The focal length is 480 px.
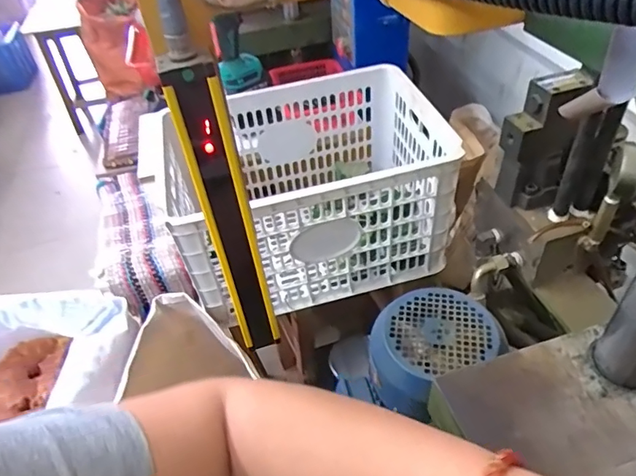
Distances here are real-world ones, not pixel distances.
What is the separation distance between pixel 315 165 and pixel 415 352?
0.58 metres

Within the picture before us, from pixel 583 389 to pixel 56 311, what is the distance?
3.183 feet

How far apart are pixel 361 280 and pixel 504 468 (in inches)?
27.89

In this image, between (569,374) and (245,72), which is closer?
(569,374)

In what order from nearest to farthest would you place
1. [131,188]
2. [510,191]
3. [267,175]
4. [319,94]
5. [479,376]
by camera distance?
[479,376]
[510,191]
[319,94]
[267,175]
[131,188]

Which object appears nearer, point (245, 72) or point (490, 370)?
point (490, 370)

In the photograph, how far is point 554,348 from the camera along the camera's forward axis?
445mm

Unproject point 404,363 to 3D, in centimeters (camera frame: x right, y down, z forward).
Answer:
(11.7, 16.9, 64.3)

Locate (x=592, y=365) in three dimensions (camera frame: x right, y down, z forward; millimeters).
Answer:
(247, 115, 430)

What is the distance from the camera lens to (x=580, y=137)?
62.5 centimetres

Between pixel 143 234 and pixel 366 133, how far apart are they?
0.58 metres

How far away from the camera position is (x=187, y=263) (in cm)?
77.6

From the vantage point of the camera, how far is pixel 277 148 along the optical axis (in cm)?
106.7

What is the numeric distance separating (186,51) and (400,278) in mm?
743

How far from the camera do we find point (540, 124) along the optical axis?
2.159ft

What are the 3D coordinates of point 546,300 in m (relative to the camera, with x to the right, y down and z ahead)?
(0.372, 0.103, 0.777)

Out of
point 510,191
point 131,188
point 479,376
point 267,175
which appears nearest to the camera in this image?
point 479,376

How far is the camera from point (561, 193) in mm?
691

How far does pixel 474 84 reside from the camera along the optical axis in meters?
1.51

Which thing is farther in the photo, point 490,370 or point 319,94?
point 319,94

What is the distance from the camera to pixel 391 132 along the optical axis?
1.05 meters

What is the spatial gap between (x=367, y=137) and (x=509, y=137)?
0.45 meters

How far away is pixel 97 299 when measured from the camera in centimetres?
100.3
